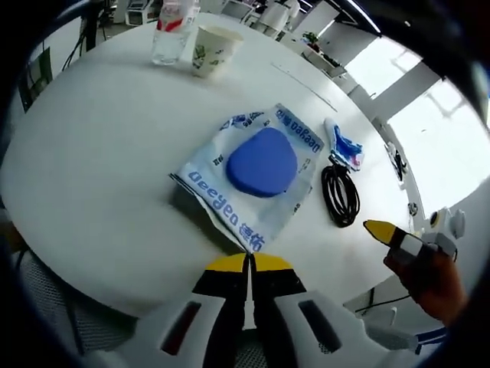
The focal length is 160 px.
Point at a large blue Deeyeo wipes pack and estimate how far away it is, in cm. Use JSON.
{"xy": [253, 220], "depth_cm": 15.3}
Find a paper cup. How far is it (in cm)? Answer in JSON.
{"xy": [223, 47], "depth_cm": 16.3}
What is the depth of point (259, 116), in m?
0.21
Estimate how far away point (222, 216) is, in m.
0.13
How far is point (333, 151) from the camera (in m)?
0.30
